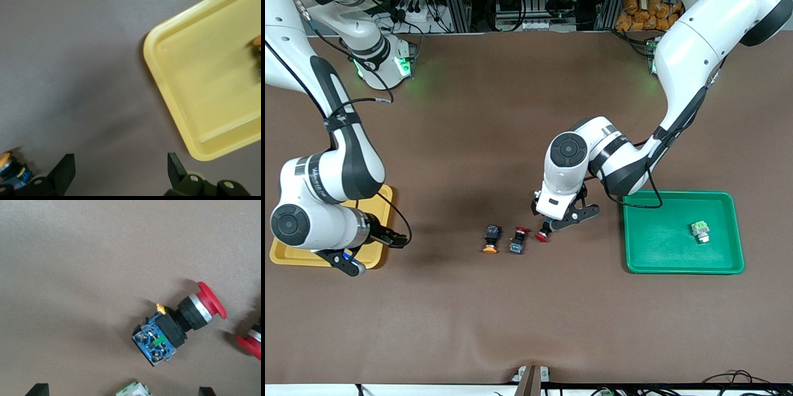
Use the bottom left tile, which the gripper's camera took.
Question: Is pixel (104, 335) more than 30 cm from where the picture was taken? Answer in JSON.
Answer: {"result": false}

Question: distance pixel (104, 335) and pixel (40, 361)
Answer in centimetres. Round it. Answer in JSON.
Answer: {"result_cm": 7}

Question: What's the as-the-crow-flies distance from pixel (38, 233) to pixel (203, 370) (centimetres)? Round it. Answer in JSON.
Answer: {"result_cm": 20}

Question: how far away is pixel (80, 231) from pixel (15, 272)
Answer in centimetres. Round it. Answer in JSON.
Answer: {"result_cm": 7}

Question: the depth at pixel (203, 370) (centimetres)? Round it. Answer in JSON.
Answer: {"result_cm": 24}

Question: how far away is pixel (40, 361) from the camera in this shot
Answer in centimetres. Round it. Answer in JSON.
Answer: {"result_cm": 25}

